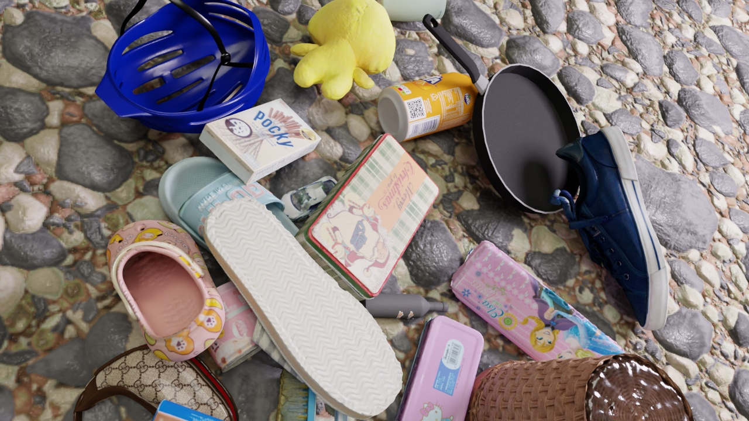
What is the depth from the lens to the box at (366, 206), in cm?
66.6
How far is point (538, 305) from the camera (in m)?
0.675
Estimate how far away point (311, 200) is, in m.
0.677
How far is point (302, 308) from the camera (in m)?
0.538
